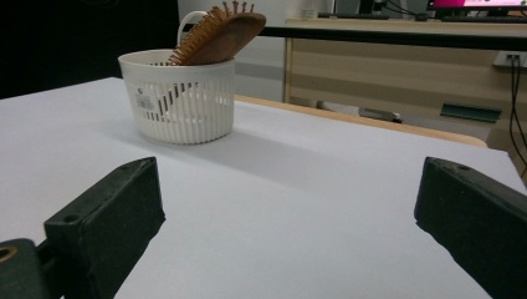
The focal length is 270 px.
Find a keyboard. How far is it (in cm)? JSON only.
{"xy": [322, 15], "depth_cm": 144.0}
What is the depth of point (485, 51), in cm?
110.0
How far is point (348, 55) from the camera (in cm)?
135.7
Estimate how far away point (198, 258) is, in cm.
19.2
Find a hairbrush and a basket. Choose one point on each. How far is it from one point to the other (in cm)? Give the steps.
Hairbrush: at (228, 28), depth ≈ 27.2 cm
Basket: at (180, 96), depth ≈ 31.9 cm
Gap across the image ≈ 8.6 cm
Depth gap = 31.9 − 27.2 = 4.7 cm
Total distance = √(gap across the image² + depth gap²) = √(8.6² + 4.7²) = 9.8 cm
